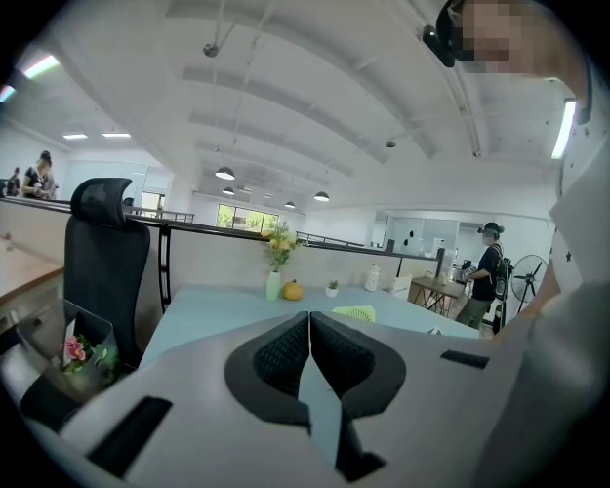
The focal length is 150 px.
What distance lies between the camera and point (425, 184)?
9.626 feet

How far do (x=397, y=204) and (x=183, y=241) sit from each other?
175.63 inches

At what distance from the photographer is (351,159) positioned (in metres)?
4.114

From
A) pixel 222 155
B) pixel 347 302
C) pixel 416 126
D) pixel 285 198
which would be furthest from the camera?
pixel 285 198

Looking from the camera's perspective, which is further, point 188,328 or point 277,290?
point 277,290

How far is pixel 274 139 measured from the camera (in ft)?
11.574

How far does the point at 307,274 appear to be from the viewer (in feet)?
2.666

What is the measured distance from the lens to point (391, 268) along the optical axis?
4.107 feet

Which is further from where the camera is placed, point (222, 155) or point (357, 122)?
point (222, 155)

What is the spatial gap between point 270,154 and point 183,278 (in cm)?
485.5

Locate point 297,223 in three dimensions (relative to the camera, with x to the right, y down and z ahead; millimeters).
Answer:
(-347, -932, 6445)

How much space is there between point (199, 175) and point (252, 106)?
3.474m

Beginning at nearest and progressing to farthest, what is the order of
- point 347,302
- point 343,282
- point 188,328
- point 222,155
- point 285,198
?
1. point 188,328
2. point 347,302
3. point 343,282
4. point 222,155
5. point 285,198

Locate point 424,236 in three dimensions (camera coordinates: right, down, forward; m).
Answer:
(3.961, -0.223, 4.103)

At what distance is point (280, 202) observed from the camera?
5.905 metres

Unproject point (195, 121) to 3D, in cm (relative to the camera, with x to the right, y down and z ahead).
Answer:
(-269.7, -298.8, 244.5)

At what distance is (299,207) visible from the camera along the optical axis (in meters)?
6.354

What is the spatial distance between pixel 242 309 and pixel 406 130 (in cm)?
374.7

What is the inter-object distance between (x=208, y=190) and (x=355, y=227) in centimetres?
556.4

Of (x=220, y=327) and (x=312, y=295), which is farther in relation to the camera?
(x=312, y=295)

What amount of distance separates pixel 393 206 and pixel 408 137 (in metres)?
1.851

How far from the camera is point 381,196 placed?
4.023m

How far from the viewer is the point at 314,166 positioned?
4.763 m
